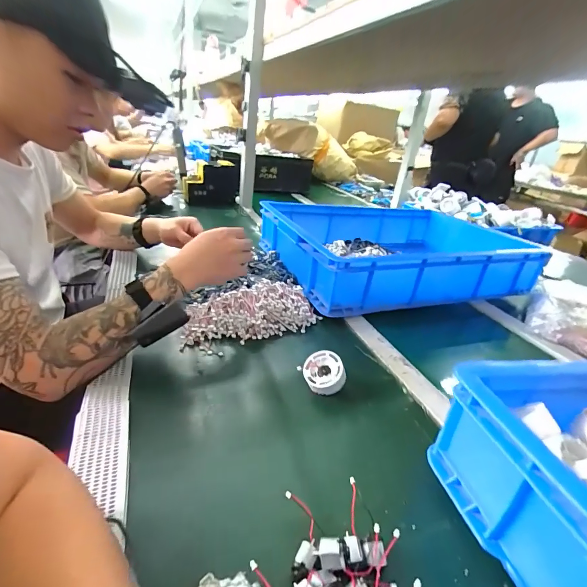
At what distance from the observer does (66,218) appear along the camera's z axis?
783 mm

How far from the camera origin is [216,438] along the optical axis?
40.1 centimetres

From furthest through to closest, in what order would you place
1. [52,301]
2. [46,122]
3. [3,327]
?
[52,301] > [46,122] > [3,327]

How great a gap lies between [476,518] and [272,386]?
270 millimetres

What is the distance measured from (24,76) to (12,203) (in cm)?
17.8

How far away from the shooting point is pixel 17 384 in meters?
0.419

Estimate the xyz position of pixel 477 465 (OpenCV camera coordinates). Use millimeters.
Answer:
(180, 168, 335)

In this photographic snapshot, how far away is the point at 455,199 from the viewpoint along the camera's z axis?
1321 mm

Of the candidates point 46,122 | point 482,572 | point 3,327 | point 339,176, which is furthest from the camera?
point 339,176

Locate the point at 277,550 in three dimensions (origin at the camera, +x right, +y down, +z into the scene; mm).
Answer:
(-13, 219, 292)

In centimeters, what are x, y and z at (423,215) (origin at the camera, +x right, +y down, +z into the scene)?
(41.1, -24.6, 108.2)

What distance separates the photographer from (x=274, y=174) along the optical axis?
1700 millimetres

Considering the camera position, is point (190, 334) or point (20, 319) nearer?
point (20, 319)

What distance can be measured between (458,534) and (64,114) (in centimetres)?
70.9

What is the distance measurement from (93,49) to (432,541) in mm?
769

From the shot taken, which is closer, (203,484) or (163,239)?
(203,484)

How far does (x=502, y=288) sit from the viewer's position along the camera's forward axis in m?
0.802

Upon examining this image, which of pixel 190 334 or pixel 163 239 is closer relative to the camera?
pixel 190 334

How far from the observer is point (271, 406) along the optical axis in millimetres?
445

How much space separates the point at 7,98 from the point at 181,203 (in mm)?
855

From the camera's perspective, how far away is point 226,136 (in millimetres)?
2507

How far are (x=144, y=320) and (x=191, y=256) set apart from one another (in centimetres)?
12.8

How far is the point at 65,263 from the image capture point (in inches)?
41.36
